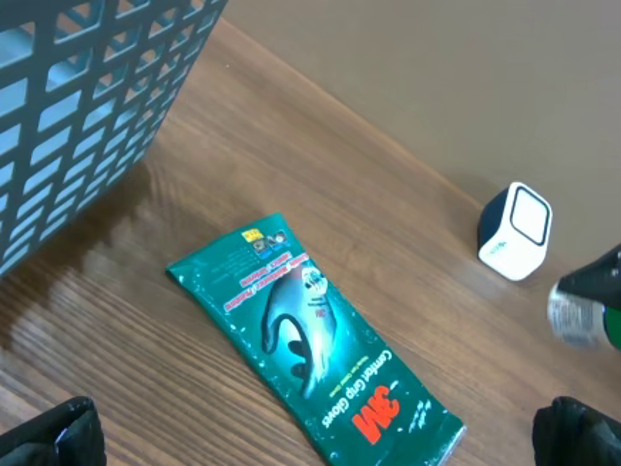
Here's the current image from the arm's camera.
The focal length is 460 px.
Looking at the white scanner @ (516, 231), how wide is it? Approximately 11.5 cm.
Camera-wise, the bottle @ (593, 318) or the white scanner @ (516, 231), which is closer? The bottle.
